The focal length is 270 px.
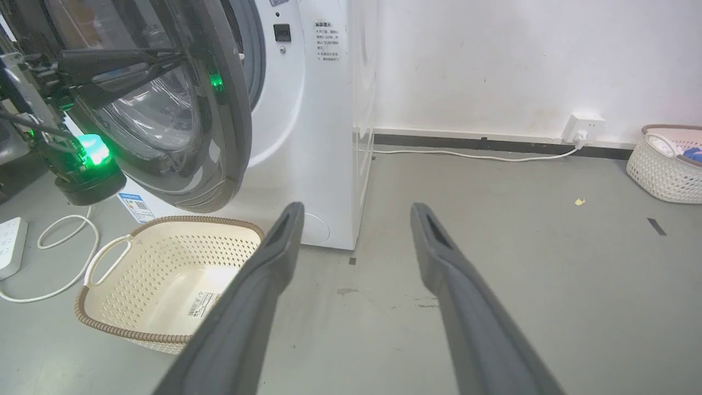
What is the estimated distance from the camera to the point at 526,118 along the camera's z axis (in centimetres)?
87.6

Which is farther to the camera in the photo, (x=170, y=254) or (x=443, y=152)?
(x=443, y=152)

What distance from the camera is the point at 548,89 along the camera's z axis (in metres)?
0.81

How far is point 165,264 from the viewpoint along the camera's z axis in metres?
0.60

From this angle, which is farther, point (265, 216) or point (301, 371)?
point (265, 216)

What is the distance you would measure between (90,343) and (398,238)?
0.70 m

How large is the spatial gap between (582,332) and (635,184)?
0.63 m

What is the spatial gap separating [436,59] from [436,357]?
791mm

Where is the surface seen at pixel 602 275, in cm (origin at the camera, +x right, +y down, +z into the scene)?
(57.7, 18.2, 58.6)

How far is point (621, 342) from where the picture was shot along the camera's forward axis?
0.48m

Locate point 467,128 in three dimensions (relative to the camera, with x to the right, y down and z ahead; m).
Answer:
(0.412, -0.235, 0.929)

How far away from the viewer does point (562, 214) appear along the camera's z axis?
73.1 centimetres

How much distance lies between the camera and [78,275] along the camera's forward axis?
0.63 meters

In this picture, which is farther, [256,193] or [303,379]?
[256,193]

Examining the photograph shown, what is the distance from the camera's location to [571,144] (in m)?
0.89

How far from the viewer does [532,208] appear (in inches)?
29.73

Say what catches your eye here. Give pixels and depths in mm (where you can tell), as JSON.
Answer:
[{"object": "power strip", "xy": [11, 244]}, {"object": "machine", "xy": [323, 165], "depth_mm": 480}, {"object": "door", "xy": [225, 120]}, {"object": "cream perforated basket", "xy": [165, 274], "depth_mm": 599}]

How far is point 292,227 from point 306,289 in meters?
0.55
